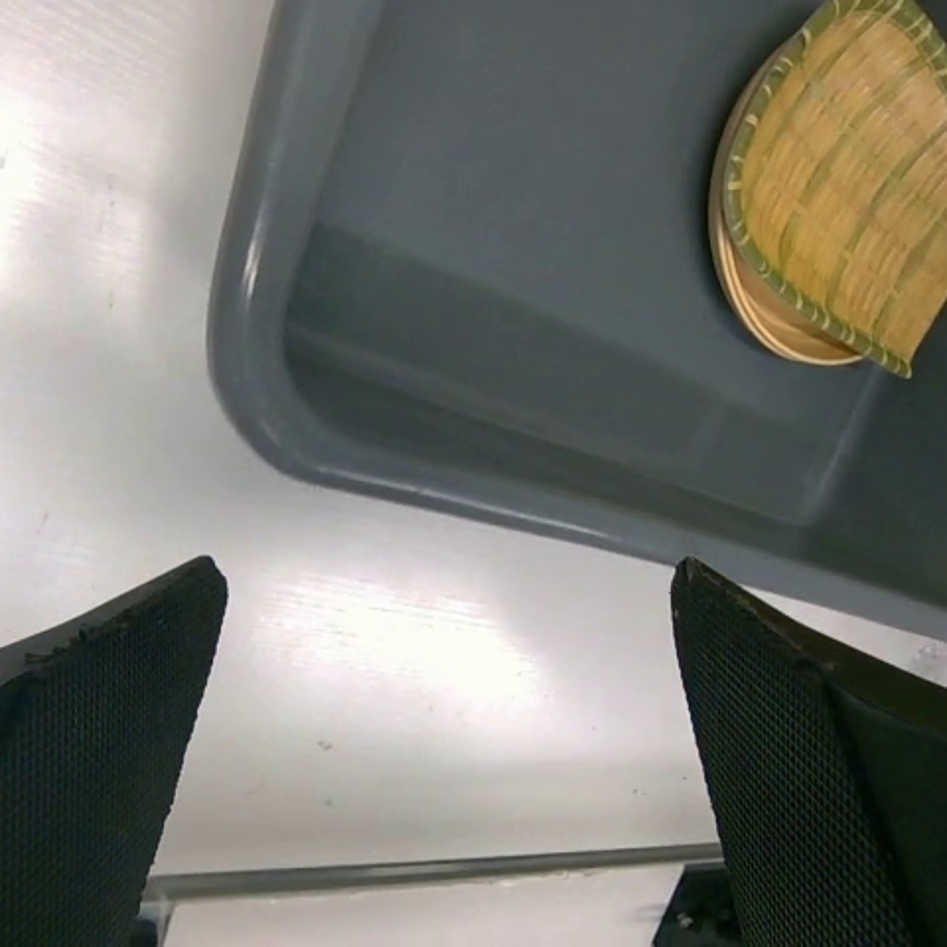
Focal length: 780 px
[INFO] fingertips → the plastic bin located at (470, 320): 27 cm
